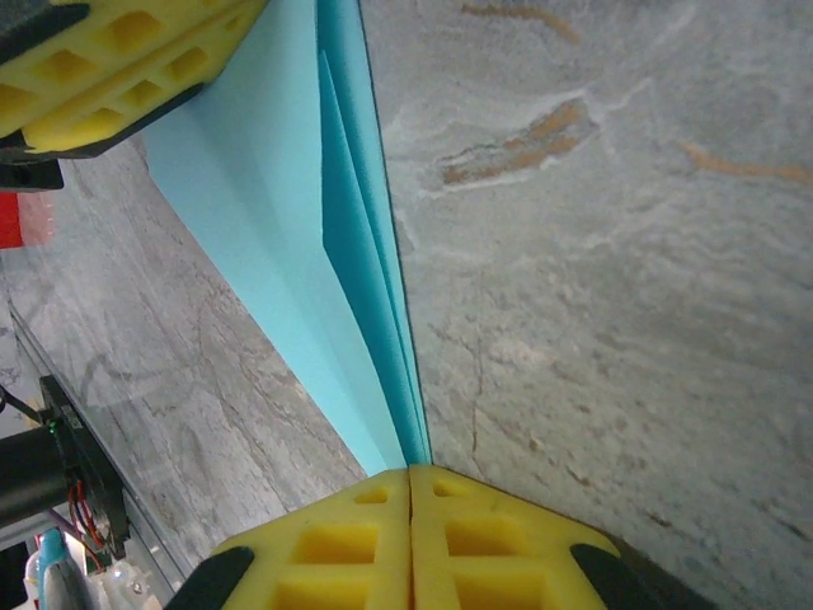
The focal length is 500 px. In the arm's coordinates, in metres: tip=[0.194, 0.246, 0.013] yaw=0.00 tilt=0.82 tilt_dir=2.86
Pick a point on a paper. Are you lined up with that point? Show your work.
Paper: pixel (280, 240)
Where the gripper would land if lowered vertically: (423, 487)
Offset right in the picture ≈ -0.043 m
Offset up in the picture ≈ 0.045 m
Picture right, in the arm's axes = (cos(yaw), sin(yaw)) = (cos(0.00), sin(0.00)) = (1.000, 0.000)
Picture up, in the arm's axes = (-sin(yaw), cos(yaw)) = (0.000, 1.000)
Move = offset right × picture right + offset up × picture up = -0.043 × (1.000, 0.000) + 0.045 × (0.000, 1.000) = (-0.043, 0.045) m
Target = tip + move = (0.194, 0.246) + (-0.043, 0.045) = (0.151, 0.291) m
Length of the move = √((-0.043)² + 0.045²) = 0.062 m
Lined up (within 0.02 m)? 0.062 ≥ 0.02, so no
